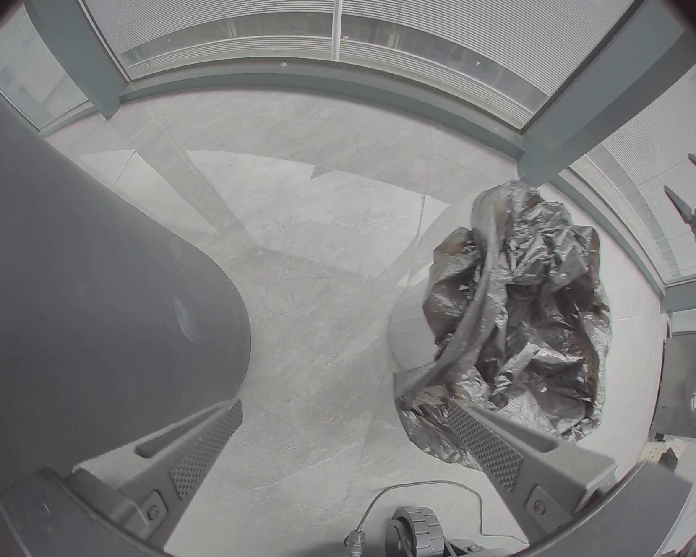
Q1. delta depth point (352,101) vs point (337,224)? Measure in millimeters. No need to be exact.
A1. about 84 mm

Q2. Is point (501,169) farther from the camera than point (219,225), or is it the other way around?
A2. point (501,169)

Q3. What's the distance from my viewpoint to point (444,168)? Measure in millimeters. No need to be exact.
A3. about 458 mm

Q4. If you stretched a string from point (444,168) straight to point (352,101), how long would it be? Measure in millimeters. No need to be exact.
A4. about 294 mm

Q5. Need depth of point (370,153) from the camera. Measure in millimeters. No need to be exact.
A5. about 445 mm

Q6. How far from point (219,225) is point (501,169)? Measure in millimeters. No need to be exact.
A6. about 696 mm

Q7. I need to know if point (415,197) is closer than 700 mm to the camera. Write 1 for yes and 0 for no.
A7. 1

